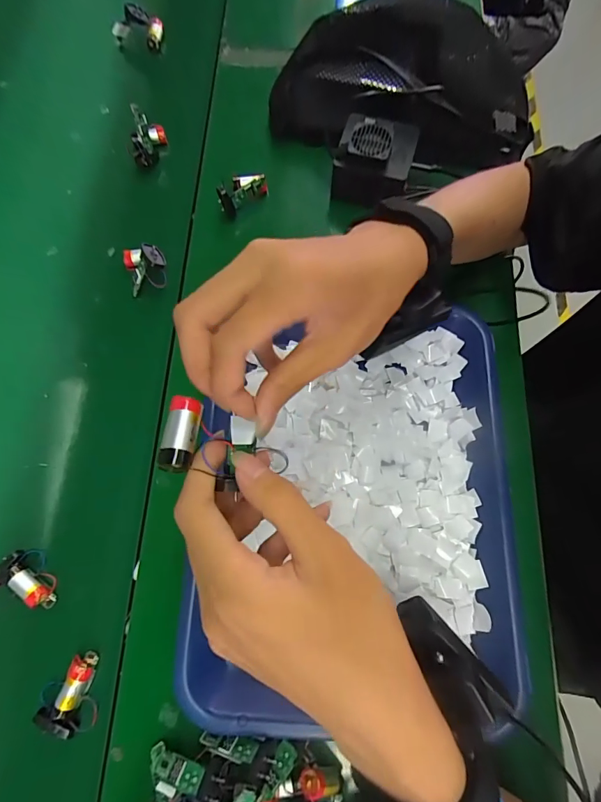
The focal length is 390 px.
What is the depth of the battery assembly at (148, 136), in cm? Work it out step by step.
Endpoints: (136, 105), (138, 165)
Actual span ≈ 6.7 cm
Span in pixels = sqrt((138 - 136)^2 + (165 - 105)^2) = 60 px
Depth = focal length * actual span / span in pixels = 390 * 6.7 / 60 = 43.5 cm
